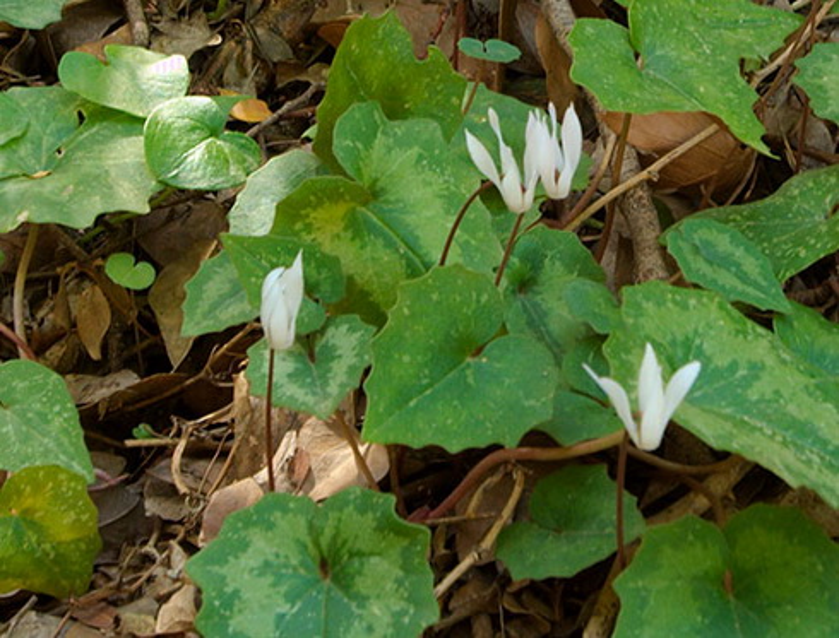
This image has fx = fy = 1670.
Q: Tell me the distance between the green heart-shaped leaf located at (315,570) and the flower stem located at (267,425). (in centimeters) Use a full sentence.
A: The actual distance between the green heart-shaped leaf located at (315,570) and the flower stem located at (267,425) is close to 4.5 centimeters.
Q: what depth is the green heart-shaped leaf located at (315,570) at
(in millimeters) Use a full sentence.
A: From the lens, the green heart-shaped leaf located at (315,570) is about 397 millimeters away.
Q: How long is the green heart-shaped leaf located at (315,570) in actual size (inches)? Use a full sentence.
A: End to end, the green heart-shaped leaf located at (315,570) spans about 2.2 inches.
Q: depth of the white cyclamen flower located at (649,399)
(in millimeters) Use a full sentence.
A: The camera is separated from the white cyclamen flower located at (649,399) by 348 millimeters.
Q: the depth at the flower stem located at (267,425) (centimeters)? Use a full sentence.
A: Relative to the camera, the flower stem located at (267,425) sits at a depth of 42.4 centimeters.
